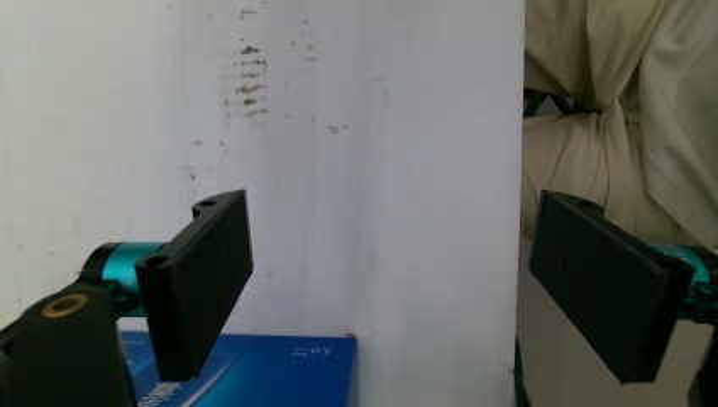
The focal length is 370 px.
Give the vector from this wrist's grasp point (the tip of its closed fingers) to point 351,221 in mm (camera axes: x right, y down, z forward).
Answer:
(-16, 8, 212)

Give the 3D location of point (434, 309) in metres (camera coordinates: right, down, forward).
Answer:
(0.066, 0.093, 0.325)

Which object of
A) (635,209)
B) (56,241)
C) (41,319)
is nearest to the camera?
(41,319)

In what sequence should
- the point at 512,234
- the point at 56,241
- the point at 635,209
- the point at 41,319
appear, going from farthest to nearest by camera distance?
the point at 635,209 > the point at 56,241 > the point at 512,234 > the point at 41,319

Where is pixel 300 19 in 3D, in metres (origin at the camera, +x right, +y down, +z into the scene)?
(-0.051, -0.160, 0.319)

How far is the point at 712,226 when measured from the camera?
0.37 m

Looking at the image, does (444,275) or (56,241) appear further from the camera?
(56,241)

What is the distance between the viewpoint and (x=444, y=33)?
31.1cm

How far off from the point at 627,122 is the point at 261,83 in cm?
39.8

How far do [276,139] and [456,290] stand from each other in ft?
0.68

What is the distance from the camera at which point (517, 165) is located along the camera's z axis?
31.3 cm

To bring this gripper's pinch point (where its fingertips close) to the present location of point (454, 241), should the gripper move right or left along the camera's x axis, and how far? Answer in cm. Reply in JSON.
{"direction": "right", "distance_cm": 7.3}

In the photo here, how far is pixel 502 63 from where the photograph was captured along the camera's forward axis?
30.9cm

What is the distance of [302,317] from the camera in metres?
0.33

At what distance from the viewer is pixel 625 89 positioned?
1.337 feet

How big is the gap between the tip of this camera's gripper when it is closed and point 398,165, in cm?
21.2

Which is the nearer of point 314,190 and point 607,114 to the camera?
point 314,190

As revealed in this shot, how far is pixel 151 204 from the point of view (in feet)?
1.11

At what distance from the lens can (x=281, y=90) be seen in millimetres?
324

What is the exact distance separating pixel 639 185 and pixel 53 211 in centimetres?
59.7

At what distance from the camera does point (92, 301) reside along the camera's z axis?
0.06m

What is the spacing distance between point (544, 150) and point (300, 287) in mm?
311

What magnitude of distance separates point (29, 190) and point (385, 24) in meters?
0.37

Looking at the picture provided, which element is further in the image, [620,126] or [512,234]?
[620,126]

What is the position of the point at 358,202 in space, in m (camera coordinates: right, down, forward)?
(-0.001, -0.001, 0.324)

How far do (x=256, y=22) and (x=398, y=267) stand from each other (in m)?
0.25

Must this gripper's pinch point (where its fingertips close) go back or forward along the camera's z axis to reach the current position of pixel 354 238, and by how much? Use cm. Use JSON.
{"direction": "forward", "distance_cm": 21.3}
